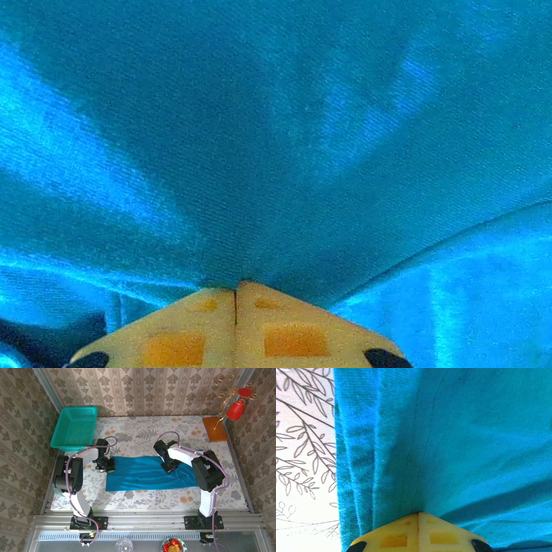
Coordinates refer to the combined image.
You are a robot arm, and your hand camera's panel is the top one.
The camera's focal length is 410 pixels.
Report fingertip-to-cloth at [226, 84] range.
1.9 inches.
